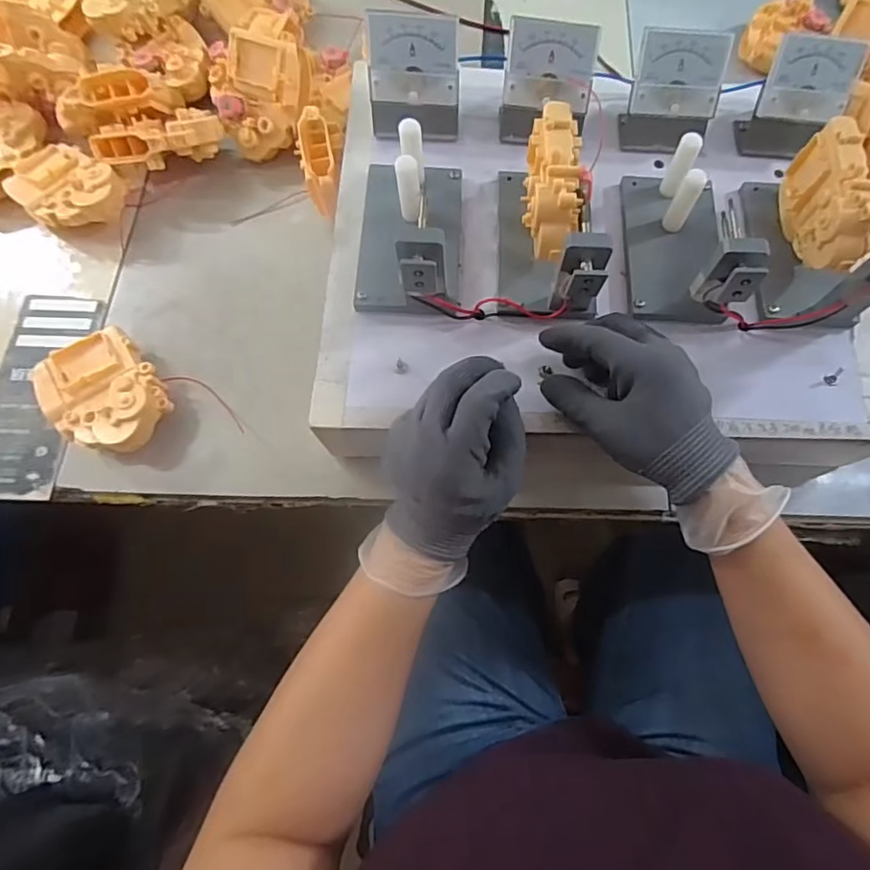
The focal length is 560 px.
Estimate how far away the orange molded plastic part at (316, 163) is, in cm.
44.4
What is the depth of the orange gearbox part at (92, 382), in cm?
42.1
